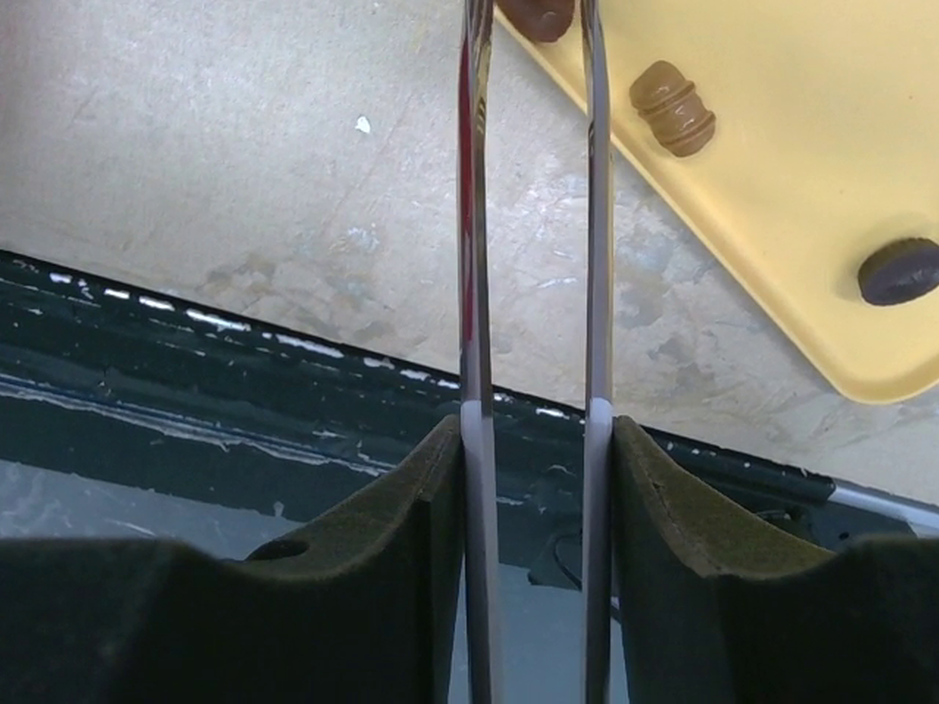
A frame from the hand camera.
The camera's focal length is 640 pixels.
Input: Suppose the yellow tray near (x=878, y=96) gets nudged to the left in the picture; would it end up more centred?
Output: yes
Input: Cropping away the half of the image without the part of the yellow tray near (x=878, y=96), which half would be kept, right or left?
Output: right
